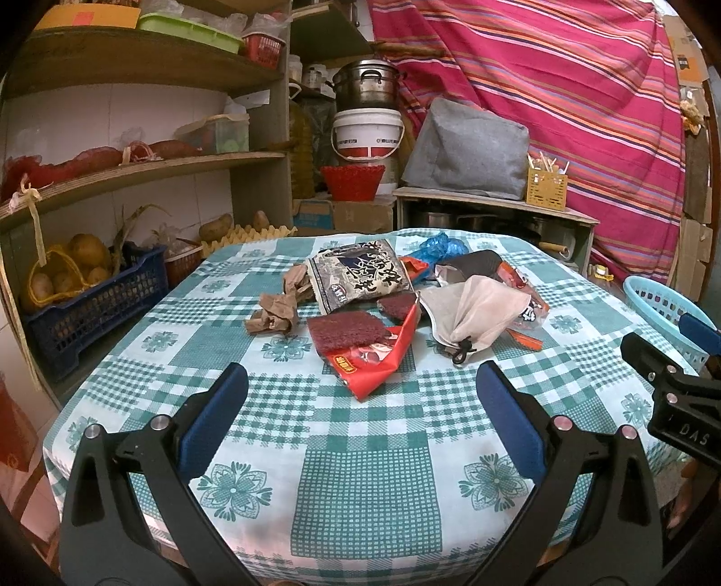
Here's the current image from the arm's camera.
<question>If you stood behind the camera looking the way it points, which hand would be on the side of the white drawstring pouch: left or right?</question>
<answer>Right.</answer>
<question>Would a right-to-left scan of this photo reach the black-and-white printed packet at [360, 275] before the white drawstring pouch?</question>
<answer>No.</answer>
